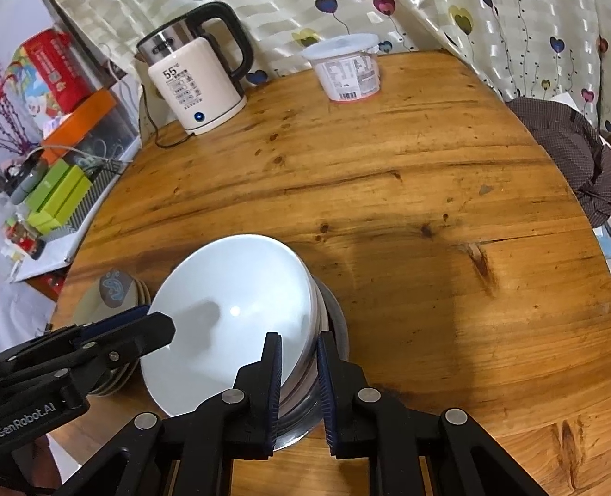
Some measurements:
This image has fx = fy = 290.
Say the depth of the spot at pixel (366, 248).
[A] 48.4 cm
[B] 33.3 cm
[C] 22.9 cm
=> [C] 22.9 cm
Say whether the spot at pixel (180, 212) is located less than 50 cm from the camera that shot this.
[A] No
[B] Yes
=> [B] Yes
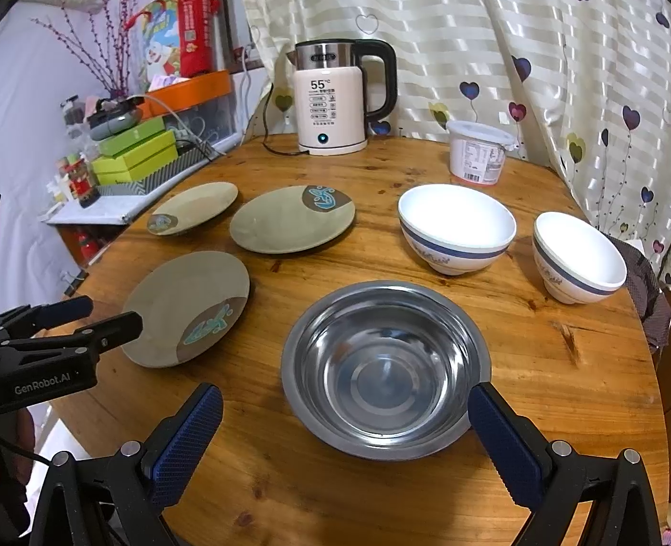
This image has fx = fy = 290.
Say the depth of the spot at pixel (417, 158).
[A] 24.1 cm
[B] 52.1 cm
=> [B] 52.1 cm
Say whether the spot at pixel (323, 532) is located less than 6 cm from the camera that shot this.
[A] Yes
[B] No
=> [B] No
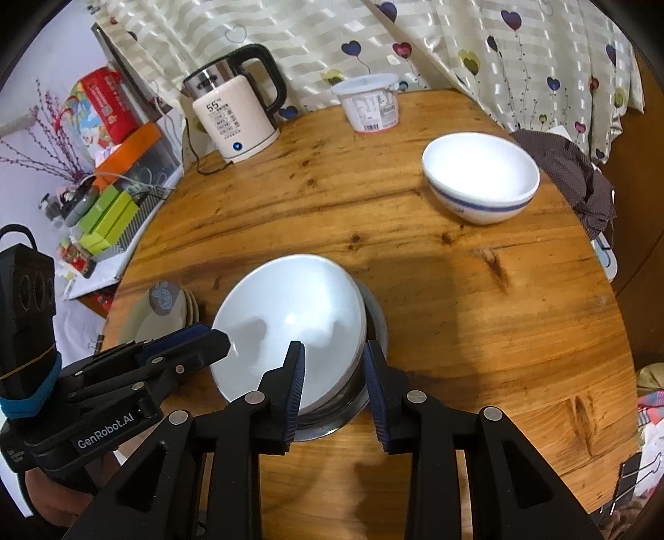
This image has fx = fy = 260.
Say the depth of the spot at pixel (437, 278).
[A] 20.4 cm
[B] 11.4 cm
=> [A] 20.4 cm
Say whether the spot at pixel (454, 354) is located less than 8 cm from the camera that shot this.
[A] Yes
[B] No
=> [B] No
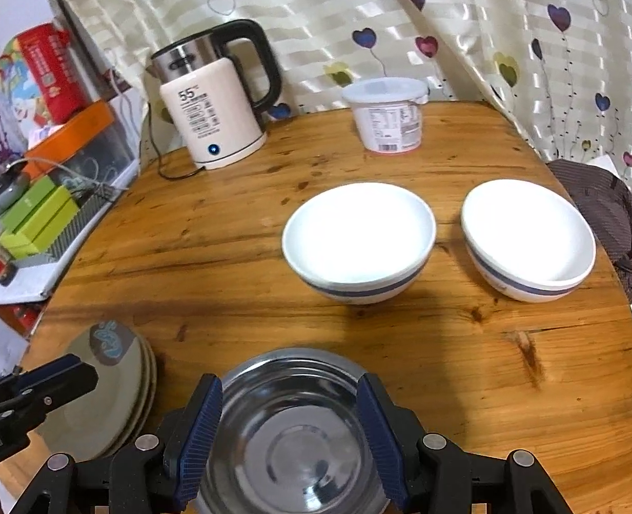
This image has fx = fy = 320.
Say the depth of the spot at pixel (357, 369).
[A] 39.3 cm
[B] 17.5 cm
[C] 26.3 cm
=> [B] 17.5 cm
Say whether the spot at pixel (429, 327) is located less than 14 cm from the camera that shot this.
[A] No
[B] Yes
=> [A] No
